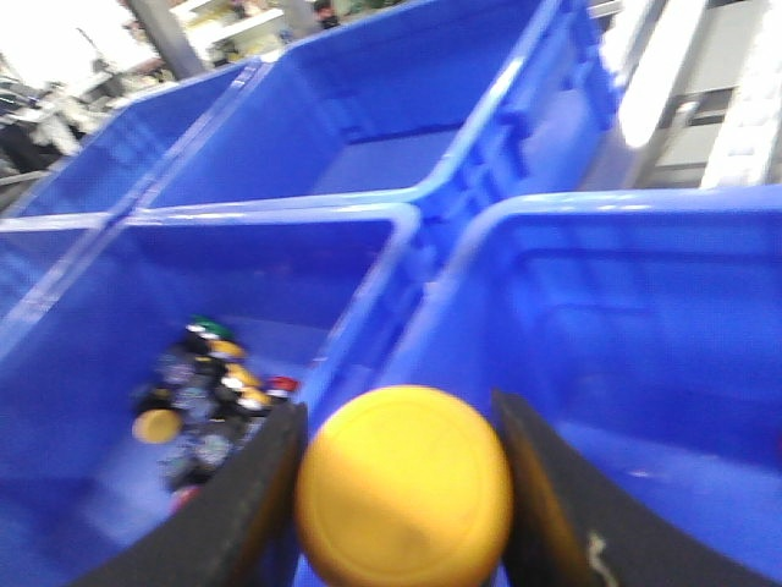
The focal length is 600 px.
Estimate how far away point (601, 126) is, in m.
0.57
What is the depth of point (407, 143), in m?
0.78
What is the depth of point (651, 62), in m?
0.60
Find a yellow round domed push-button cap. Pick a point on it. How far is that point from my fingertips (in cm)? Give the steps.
Where the fingertips would meet: at (399, 443), depth ≈ 11.7 cm
Yellow round domed push-button cap: at (405, 483), depth ≈ 9.2 cm
Ahead = object depth − fingertip depth = 9.2 − 11.7 = -2.5 cm
Right of the fingertips ≈ 0.1 cm
Down from the fingertips ≈ -0.1 cm
Straight-line distance = √(ahead² + right² + down²) = √((-2.5)² + 0.1² + (-0.1)²) = 2.5 cm
